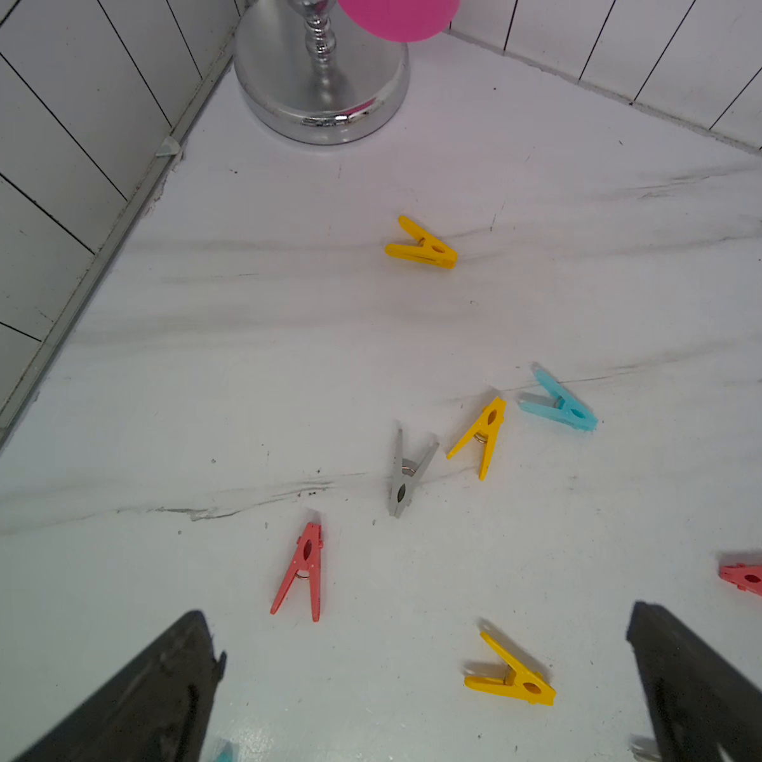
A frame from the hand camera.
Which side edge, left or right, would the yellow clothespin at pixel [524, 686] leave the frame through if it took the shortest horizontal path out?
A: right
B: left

A

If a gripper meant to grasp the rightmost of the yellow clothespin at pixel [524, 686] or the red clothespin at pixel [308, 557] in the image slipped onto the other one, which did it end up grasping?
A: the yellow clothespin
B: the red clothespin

B

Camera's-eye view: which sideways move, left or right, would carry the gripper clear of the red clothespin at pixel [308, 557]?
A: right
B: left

A

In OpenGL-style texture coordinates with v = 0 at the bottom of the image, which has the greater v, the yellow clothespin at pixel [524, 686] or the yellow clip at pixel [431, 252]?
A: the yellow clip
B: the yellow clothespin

A

